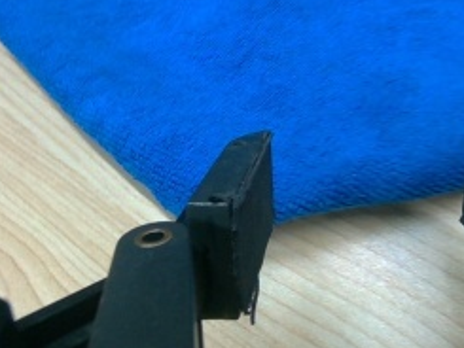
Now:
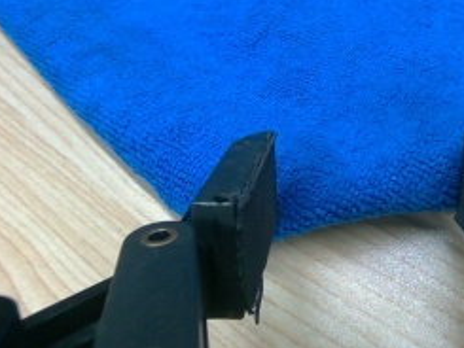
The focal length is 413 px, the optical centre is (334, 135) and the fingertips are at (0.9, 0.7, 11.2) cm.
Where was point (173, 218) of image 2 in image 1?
[168, 218]
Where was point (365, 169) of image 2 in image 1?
[331, 169]
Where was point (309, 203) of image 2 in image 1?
[283, 199]
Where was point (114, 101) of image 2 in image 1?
[115, 117]
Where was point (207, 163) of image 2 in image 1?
[196, 168]
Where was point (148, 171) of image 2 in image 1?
[146, 176]
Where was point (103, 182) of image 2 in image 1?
[107, 190]
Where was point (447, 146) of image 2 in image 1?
[401, 149]
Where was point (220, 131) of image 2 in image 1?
[208, 139]
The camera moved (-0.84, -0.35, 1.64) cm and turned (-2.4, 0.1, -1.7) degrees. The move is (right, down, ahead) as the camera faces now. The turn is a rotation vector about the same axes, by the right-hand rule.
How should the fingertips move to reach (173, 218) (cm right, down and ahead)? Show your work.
Same point in image 1: (168, 218)
Lens distortion: small
With the camera's turn undone = (168, 218) rotated by (2.4, -0.1, 1.7) degrees = (166, 195)
Parallax in y = 195 − 218 = -23 px
Pixels from centre = 195 − 135 = 60 px
Depth = (focal length × move down − pixels from centre × move ahead) ÷ parallax = (413 × (-0.35) − 60 × 1.64) ÷ (-23) = (-144.55 − 98.4) ÷ (-23) = -242.95 ÷ (-23) = 10.6 cm
Right of the camera = (x − centre x) × depth ÷ focal length = (173 − 334) × 10.6 ÷ 413 = -4.1 cm
Down from the camera = (y − centre y) × depth ÷ focal length = (218 − 135) × 10.6 ÷ 413 = 2.1 cm
Offset = (right, down, depth) − fingertips = (-4.1, 2.1, 10.6) − (0.9, 0.7, 11.2) = (-5.0, 1.4, -0.6) cm
If I closed now, would that point be between the fingertips? no
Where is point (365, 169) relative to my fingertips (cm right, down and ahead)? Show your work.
Same point in image 1: (331, 169)
Lens distortion: small
With the camera's turn undone = (331, 169) rotated by (2.4, -0.1, 1.7) degrees = (330, 152)
Parallax in x = 330 − 365 = -35 px
Pixels from centre = 330 − 334 = -4 px
Depth = (focal length × move right − pixels from centre × move ahead) ÷ parallax = (413 × (-0.84) − (-4) × 1.64) ÷ (-35) = (-346.92 − (-6.56)) ÷ (-35) = -340.36 ÷ (-35) = 9.7 cm
Right of the camera = (x − centre x) × depth ÷ focal length = (365 − 334) × 9.7 ÷ 413 = 0.7 cm
Down from the camera = (y − centre y) × depth ÷ focal length = (169 − 135) × 9.7 ÷ 413 = 0.8 cm
Offset = (right, down, depth) − fingertips = (0.7, 0.8, 9.7) − (0.9, 0.7, 11.2) = (-0.2, 0.1, -1.5) cm
If I closed now, would that point be between the fingertips? yes
